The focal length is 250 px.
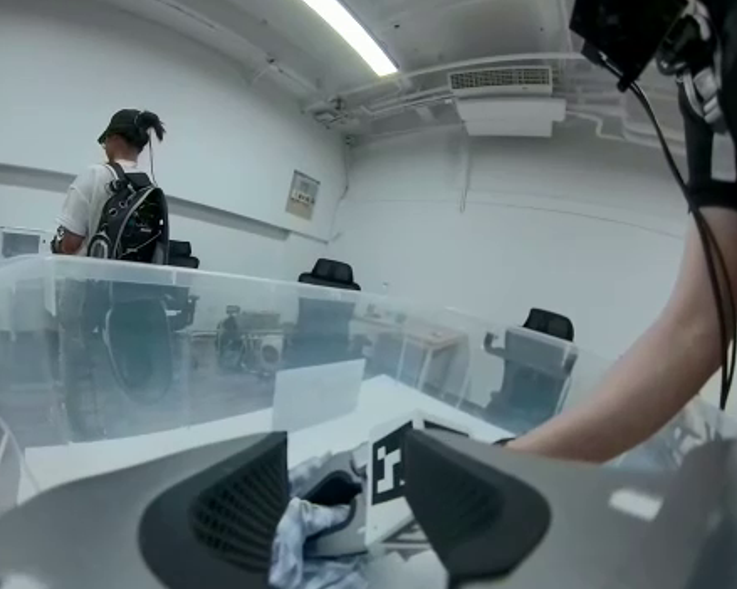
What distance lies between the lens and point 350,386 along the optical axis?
1.216 feet

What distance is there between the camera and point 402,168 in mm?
3075

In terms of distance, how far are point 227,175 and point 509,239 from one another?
2943mm

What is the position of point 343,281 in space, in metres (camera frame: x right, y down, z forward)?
(-0.206, -0.113, 2.085)

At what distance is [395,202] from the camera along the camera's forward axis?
3101mm

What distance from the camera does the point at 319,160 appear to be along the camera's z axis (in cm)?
312.6

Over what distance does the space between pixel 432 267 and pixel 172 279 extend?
2785 millimetres

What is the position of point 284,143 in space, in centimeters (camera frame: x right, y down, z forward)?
(-95.3, -181.2, 266.5)

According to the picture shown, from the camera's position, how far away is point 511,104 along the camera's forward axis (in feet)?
5.863

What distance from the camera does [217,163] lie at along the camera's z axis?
2142mm

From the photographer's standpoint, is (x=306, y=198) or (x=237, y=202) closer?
(x=237, y=202)

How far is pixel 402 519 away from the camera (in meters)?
0.124

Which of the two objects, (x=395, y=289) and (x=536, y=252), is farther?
(x=395, y=289)

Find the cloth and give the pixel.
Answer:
(303, 549)

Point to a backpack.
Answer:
(121, 213)

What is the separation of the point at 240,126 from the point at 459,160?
242.0 centimetres

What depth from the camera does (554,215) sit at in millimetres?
2195

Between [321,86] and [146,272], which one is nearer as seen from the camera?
[146,272]

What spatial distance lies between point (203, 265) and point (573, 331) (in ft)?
10.483
